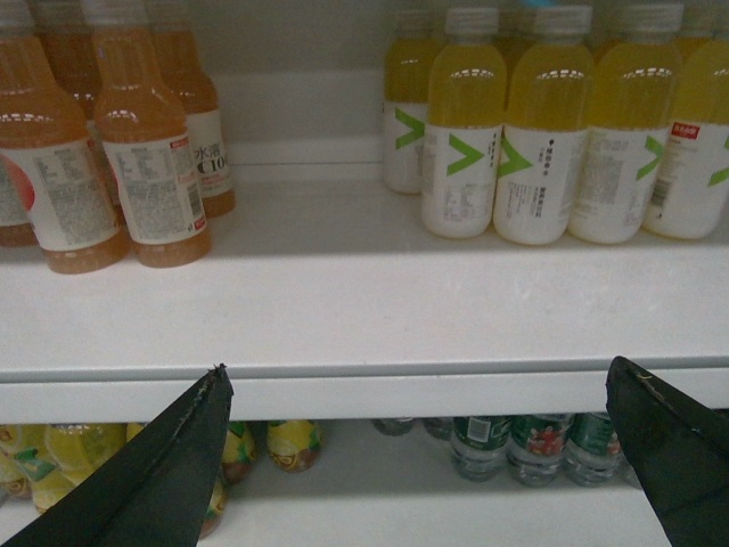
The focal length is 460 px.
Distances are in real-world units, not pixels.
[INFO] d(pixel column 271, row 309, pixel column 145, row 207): 0.134 metres.
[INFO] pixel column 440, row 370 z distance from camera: 0.285 metres.
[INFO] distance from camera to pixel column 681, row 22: 0.368 metres.
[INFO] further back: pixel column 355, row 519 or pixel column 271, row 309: Pixel column 355, row 519.
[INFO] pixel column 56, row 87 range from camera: 0.338 metres.
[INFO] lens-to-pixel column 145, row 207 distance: 0.358 metres.
